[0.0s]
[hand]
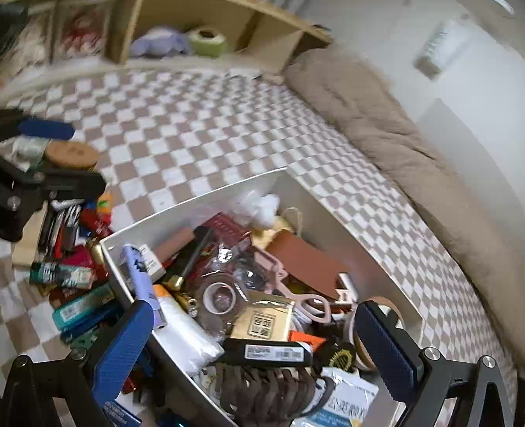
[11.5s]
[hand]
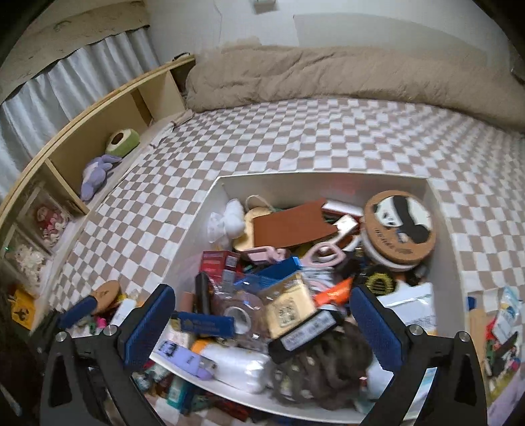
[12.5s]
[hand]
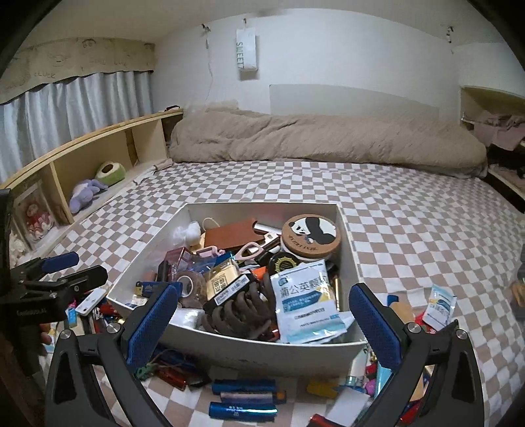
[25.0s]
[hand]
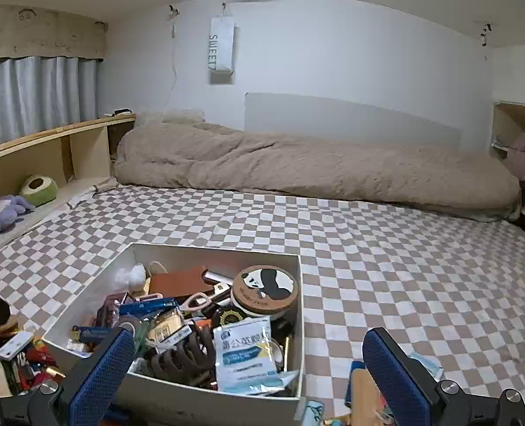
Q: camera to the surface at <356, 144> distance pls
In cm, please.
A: 110.7
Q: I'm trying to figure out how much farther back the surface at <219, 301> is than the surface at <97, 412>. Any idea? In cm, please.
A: 33.0
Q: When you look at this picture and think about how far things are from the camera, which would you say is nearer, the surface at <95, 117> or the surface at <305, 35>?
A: surface at <305, 35>
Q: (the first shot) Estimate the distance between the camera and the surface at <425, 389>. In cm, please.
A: 4.4
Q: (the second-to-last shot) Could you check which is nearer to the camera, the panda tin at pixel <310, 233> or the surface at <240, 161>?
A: panda tin at pixel <310, 233>
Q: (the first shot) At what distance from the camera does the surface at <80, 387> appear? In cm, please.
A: 4.0
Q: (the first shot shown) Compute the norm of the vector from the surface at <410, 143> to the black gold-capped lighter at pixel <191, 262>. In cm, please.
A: 94.0
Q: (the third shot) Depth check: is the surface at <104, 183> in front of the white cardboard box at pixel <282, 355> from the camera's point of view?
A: No
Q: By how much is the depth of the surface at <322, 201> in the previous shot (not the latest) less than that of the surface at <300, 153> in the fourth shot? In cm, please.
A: 51.1
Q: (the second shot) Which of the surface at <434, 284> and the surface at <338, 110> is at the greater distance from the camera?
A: surface at <338, 110>
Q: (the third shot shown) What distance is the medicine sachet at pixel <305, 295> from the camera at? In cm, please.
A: 20.7
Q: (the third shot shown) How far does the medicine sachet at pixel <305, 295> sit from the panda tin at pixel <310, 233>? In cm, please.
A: 12.9
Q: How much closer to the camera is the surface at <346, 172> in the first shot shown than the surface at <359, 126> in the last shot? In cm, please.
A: 54.8
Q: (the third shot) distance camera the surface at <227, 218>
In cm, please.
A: 39.6
